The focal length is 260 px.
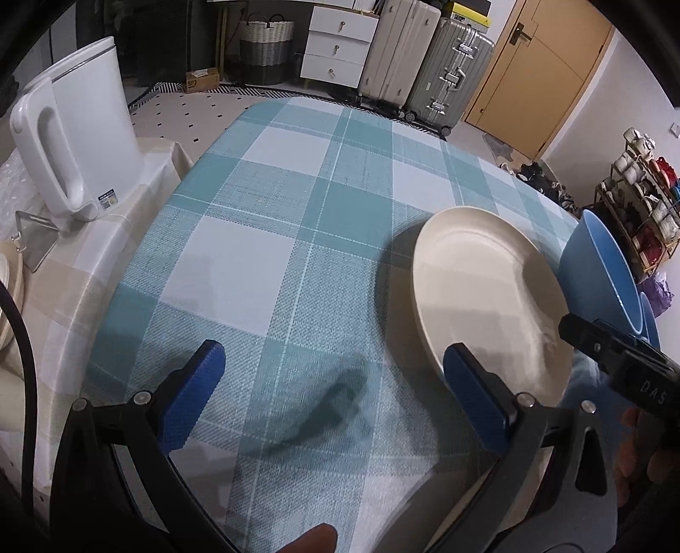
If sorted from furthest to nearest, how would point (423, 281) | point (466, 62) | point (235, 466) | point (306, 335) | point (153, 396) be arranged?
point (466, 62)
point (423, 281)
point (306, 335)
point (235, 466)
point (153, 396)

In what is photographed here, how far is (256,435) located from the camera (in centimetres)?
11.9

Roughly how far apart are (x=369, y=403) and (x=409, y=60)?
5.366ft

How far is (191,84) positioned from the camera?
1152 mm

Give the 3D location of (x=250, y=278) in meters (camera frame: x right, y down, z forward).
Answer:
(-0.055, 0.009, 0.171)

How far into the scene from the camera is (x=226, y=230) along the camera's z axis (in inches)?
7.33

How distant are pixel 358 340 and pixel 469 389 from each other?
9.2 centimetres

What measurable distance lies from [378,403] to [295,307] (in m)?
0.081

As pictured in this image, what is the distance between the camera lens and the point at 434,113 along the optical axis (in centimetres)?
134.3

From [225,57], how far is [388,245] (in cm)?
196.1

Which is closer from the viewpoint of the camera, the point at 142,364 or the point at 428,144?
the point at 142,364

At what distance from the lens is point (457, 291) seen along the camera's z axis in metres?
0.200

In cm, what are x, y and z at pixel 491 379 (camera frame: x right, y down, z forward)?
(5.6, 4.0, 7.3)

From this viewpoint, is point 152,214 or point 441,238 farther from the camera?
point 152,214

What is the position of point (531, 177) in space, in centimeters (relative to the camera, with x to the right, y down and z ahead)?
(139.1, -61.5, 135.4)

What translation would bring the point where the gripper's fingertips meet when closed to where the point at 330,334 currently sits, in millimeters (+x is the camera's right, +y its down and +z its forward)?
(-1, 9, 32)

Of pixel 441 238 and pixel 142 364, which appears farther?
pixel 441 238

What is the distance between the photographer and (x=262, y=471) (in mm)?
108

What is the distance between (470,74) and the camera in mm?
1051

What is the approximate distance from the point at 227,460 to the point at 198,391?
7.0cm

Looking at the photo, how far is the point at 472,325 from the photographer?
186 mm

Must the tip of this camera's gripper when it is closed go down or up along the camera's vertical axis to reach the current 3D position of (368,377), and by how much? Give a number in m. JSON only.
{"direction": "down", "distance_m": 0.035}

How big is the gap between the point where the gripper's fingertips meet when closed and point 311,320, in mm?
36

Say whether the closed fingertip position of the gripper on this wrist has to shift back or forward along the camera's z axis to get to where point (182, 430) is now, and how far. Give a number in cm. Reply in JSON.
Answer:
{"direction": "back", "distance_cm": 6.9}

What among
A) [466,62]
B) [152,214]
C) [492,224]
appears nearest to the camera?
[492,224]

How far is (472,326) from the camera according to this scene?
18.5cm

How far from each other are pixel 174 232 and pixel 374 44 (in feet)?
5.091
